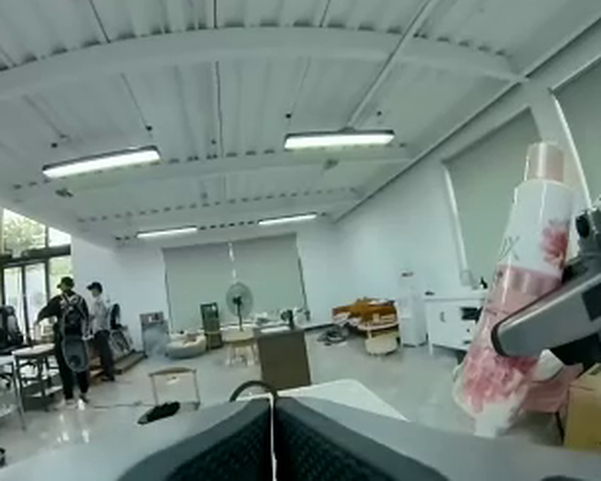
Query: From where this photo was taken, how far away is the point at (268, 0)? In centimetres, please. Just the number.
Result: 153.2
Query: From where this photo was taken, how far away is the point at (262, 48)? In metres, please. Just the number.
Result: 1.700
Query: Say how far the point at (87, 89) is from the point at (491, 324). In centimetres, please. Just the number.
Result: 267.6
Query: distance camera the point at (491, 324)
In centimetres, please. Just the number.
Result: 18.7
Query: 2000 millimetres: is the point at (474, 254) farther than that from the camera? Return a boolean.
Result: true
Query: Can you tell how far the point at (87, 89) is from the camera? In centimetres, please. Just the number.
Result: 180.1
